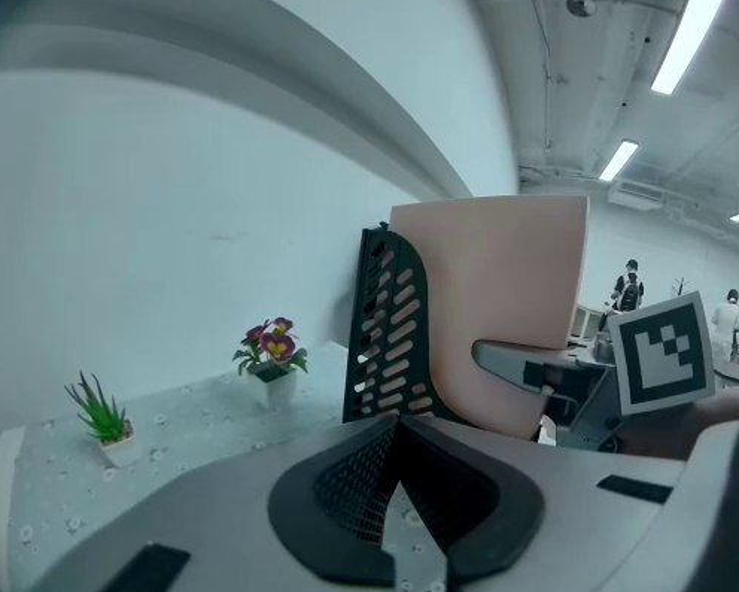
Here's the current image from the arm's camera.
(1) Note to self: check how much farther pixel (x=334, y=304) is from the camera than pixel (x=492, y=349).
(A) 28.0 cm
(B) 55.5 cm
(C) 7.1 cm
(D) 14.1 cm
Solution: B
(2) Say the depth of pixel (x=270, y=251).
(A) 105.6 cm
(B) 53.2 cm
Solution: B
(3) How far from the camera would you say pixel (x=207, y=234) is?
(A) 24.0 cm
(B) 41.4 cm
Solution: B
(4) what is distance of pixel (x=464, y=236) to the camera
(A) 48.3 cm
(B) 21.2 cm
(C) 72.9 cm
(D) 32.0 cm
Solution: B
